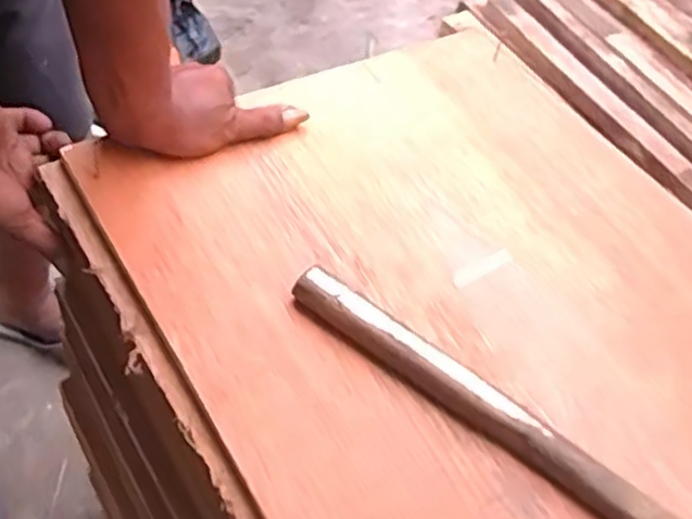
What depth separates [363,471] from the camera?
43.6cm

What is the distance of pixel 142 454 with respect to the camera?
0.558m

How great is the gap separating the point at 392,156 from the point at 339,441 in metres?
0.247

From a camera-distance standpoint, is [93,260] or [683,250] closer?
[93,260]

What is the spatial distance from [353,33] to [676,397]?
1.241 m

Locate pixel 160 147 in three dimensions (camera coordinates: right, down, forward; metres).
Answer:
(-0.133, -0.080, 0.532)

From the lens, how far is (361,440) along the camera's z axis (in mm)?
448

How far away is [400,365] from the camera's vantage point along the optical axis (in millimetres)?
471

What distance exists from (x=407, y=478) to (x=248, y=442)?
0.092 m

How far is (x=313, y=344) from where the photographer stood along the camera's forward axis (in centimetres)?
48.1

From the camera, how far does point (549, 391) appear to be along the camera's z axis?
0.491 meters

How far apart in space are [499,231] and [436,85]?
6.29 inches

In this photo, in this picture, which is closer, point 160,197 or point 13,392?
point 160,197

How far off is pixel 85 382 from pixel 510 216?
0.394m

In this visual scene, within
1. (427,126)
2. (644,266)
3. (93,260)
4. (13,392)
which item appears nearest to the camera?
(93,260)

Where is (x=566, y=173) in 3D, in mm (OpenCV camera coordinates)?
(170, -68, 621)

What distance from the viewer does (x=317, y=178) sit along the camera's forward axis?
57.5 centimetres

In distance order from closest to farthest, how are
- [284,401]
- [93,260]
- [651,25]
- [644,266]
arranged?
1. [284,401]
2. [93,260]
3. [644,266]
4. [651,25]

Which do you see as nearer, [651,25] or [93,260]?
[93,260]

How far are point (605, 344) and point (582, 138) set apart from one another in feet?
0.651

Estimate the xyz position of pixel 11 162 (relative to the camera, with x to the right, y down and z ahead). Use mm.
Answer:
(-253, -73, 549)

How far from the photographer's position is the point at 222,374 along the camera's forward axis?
45.6cm

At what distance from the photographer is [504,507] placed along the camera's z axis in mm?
437
